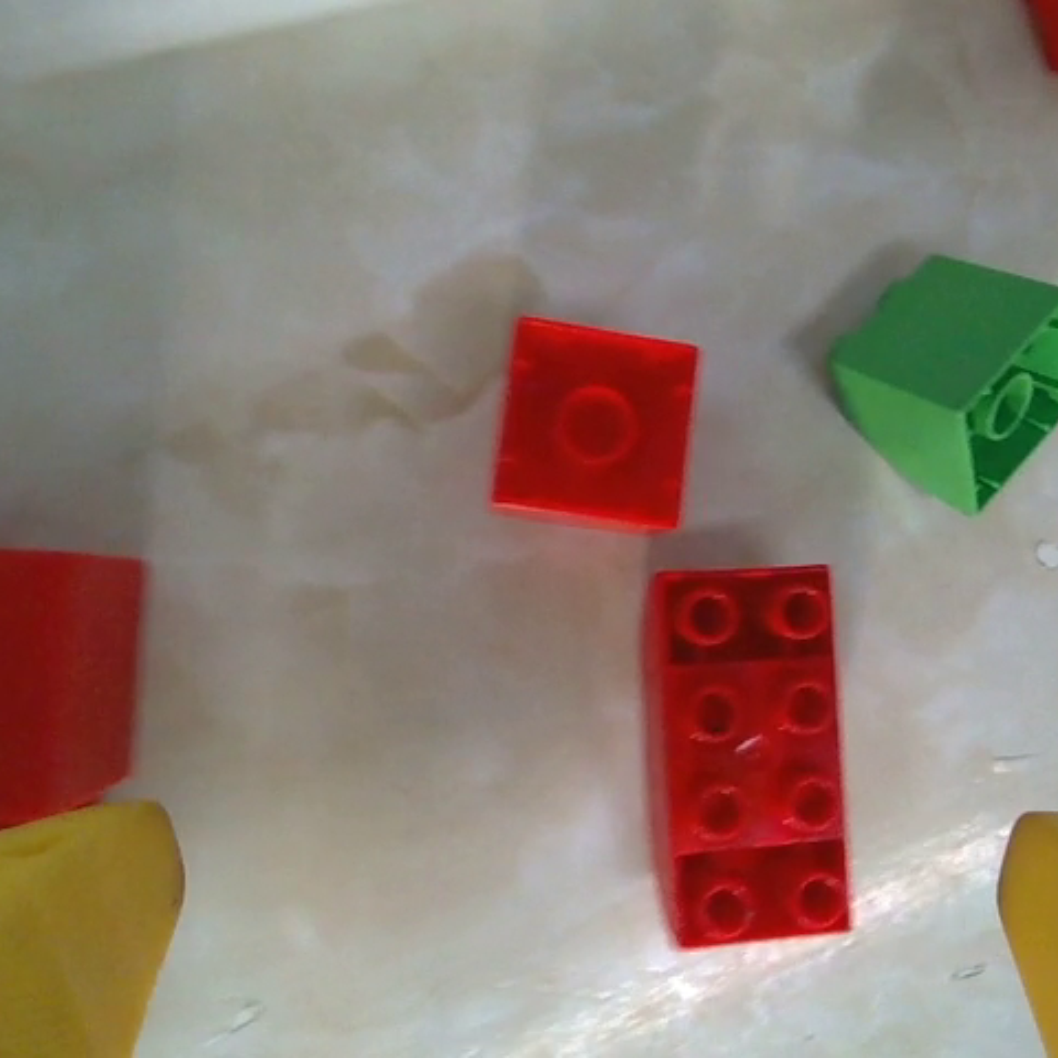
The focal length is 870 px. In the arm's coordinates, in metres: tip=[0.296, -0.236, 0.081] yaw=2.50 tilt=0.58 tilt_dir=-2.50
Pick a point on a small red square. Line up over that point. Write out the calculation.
Small red square: pixel (594, 435)
Going straight down, the gripper lands at: (523, 757)
Gap right in the picture ≈ 0.009 m
Gap up in the picture ≈ 0.057 m
Picture right, in the arm's axes = (cos(yaw), sin(yaw)) = (cos(2.50), sin(2.50)) = (-0.801, 0.598)
Picture up, in the arm's axes = (-sin(yaw), cos(yaw)) = (-0.598, -0.801)
Move = gap right × picture right + gap up × picture up = 0.009 × (-0.801, 0.598) + 0.057 × (-0.598, -0.801) = (-0.041, -0.040) m
New position = tip + move = (0.296, -0.236) + (-0.041, -0.040) = (0.255, -0.276) m
Length of the move = √((-0.041)² + (-0.040)²) = 0.057 m
Lined up before moving (within 0.02 m)? 0.057 ≥ 0.02, so no
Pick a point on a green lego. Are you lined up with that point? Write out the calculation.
Green lego: pixel (953, 380)
Going straight down, the gripper lands at: (523, 757)
Gap right in the picture ≈ 0.070 m
Gap up in the picture ≈ 0.066 m
Picture right, in the arm's axes = (cos(yaw), sin(yaw)) = (cos(2.50), sin(2.50)) = (-0.801, 0.598)
Picture up, in the arm's axes = (-sin(yaw), cos(yaw)) = (-0.598, -0.801)
Move = gap right × picture right + gap up × picture up = 0.070 × (-0.801, 0.598) + 0.066 × (-0.598, -0.801) = (-0.096, -0.011) m
New position = tip + move = (0.296, -0.236) + (-0.096, -0.011) = (0.200, -0.247) m
Length of the move = √((-0.096)² + (-0.011)²) = 0.097 m
Lined up (within 0.02 m)? 0.097 ≥ 0.02, so no
